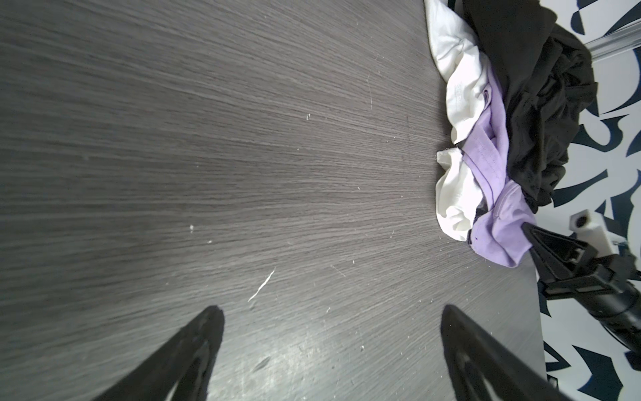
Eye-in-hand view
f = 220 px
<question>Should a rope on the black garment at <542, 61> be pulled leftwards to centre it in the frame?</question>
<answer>yes</answer>
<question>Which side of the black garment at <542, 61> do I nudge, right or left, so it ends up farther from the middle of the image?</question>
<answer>left</answer>
